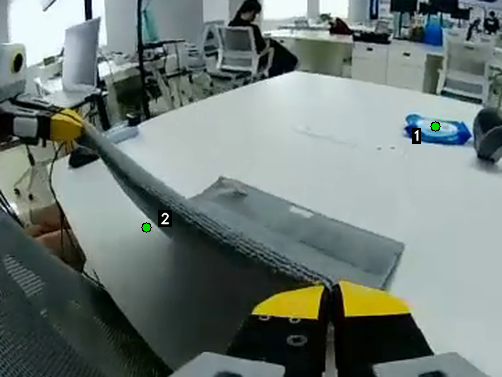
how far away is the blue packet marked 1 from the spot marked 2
70 cm
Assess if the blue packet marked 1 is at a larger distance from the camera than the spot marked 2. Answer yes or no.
yes
